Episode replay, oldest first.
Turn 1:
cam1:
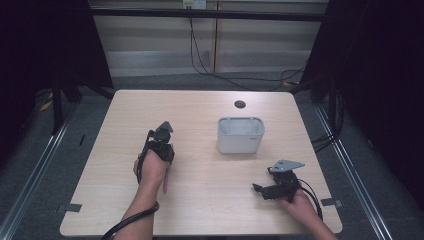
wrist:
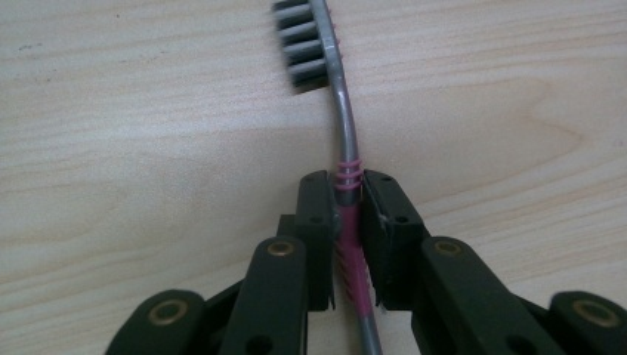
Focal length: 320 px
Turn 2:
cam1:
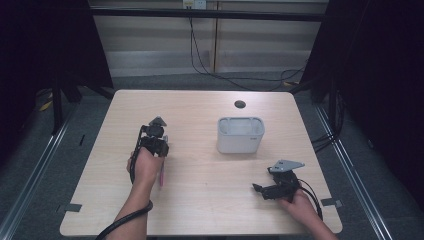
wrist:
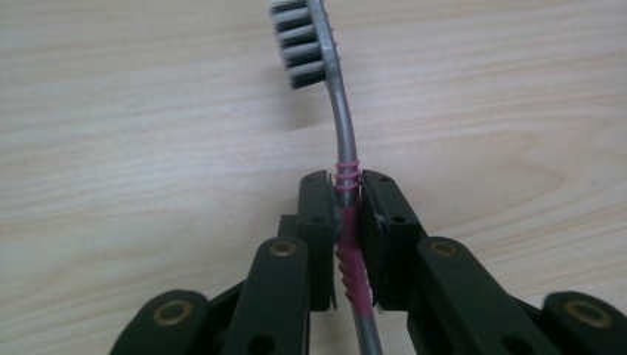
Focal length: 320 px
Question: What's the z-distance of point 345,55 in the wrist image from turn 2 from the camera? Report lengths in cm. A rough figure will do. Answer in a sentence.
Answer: Point 345,55 in the wrist image from turn 2 sits about 14 centimetres away.

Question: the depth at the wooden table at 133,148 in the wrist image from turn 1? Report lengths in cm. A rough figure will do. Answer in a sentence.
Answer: I'd estimate 10 centimetres.

